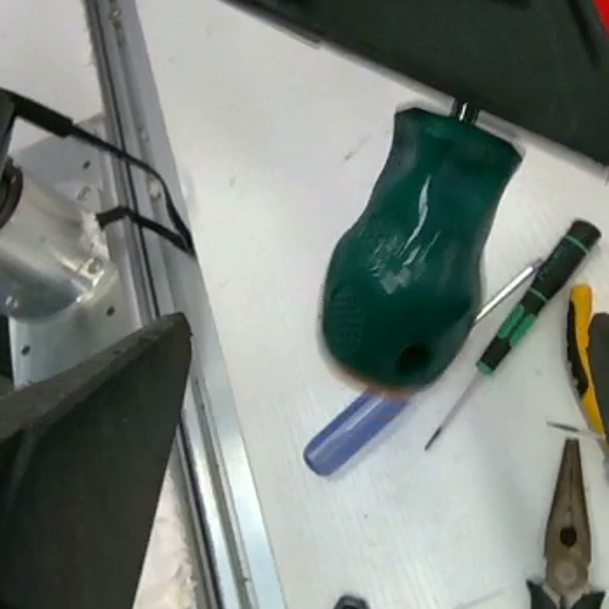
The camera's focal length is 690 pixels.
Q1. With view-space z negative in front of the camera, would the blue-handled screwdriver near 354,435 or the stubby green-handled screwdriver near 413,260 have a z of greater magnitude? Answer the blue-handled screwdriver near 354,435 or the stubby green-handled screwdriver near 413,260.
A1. The blue-handled screwdriver

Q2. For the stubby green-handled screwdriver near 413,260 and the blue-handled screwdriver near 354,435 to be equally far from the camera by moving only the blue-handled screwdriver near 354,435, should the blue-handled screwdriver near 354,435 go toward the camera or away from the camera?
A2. Toward the camera

